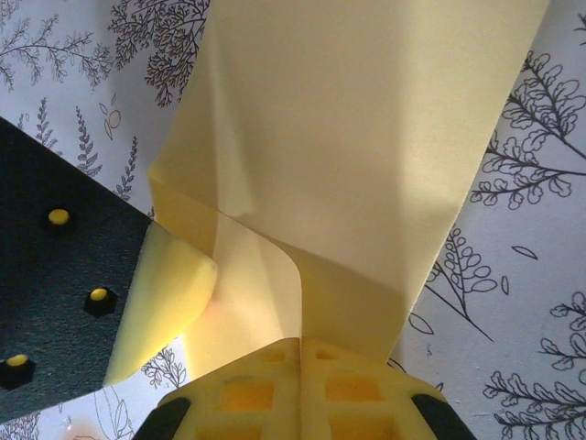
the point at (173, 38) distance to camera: 5.1 in
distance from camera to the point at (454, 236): 3.2 in
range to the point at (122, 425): 5.0 in
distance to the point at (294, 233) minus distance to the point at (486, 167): 0.8 in
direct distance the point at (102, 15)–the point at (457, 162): 6.2 in
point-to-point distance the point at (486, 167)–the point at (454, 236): 0.7 in
